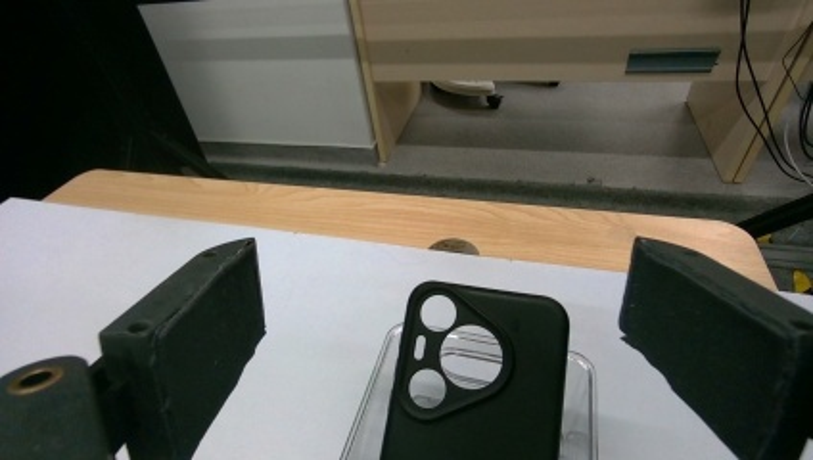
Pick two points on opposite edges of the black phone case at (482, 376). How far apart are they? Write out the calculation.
Actual size ~ 7.5 cm
Opposite edges: (397, 369), (563, 384)
Apparent size = sqrt((563 - 397)**2 + (384 - 369)**2) = 167 px
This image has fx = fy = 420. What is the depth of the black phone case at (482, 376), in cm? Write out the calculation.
Distance from the camera = focal length * actual size / apparent size = 420 * 7.5 / 167 = 18.9 cm
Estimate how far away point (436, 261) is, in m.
0.349
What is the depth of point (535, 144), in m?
1.620
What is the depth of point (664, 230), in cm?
36.9
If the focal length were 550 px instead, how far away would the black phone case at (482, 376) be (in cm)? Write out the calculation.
Distance from the camera = focal length * actual size / apparent size = 550 * 7.5 / 167 = 24.7 cm
